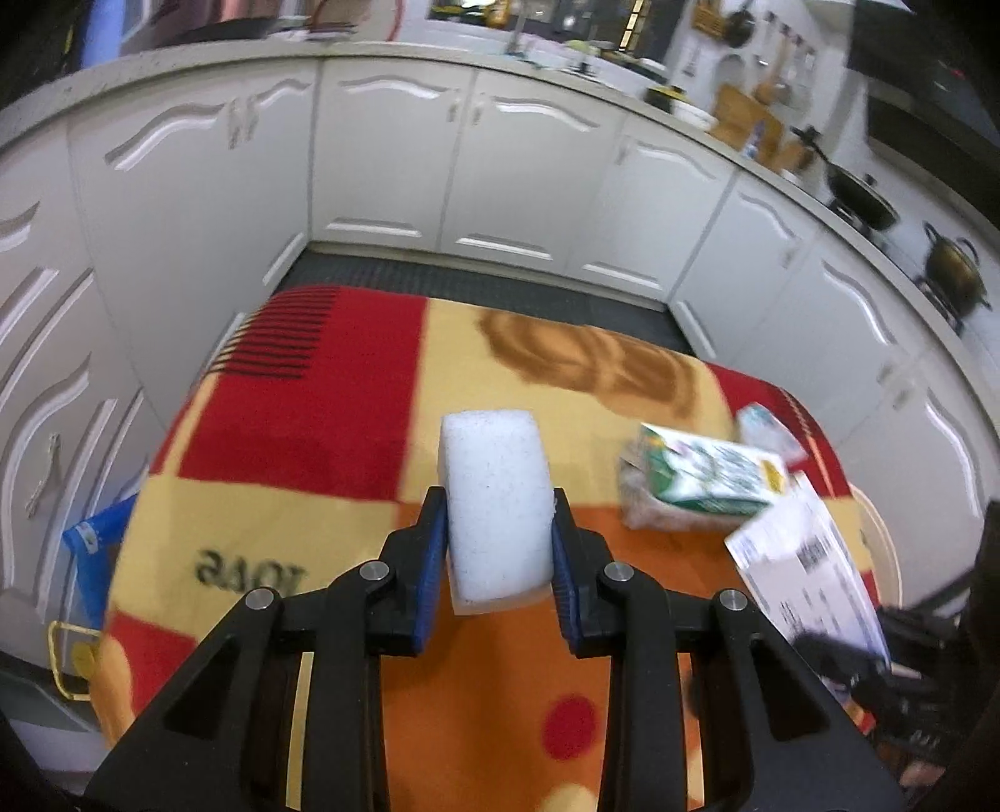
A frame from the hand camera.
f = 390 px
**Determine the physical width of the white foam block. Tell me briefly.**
30 millimeters or so.

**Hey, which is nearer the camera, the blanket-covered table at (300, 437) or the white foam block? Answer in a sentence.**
The white foam block is nearer.

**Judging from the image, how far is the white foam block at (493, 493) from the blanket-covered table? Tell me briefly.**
Just about 134 millimeters.

